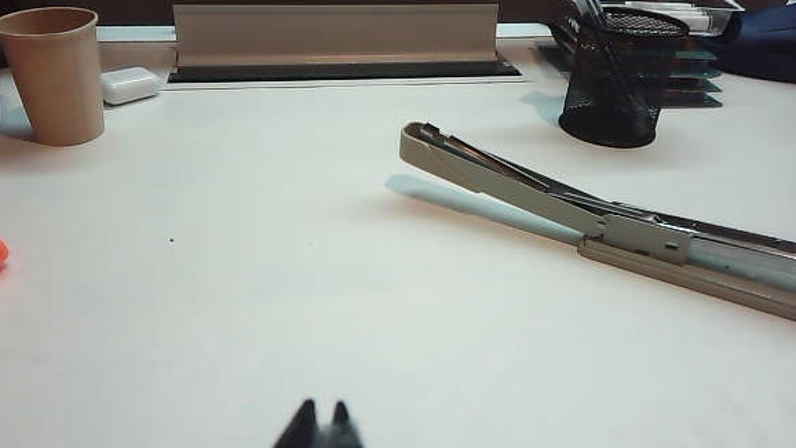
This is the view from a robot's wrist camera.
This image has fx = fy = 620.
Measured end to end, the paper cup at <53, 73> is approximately 4.4 inches.
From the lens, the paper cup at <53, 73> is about 18.8 inches away.
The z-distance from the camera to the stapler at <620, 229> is 15.1 inches.
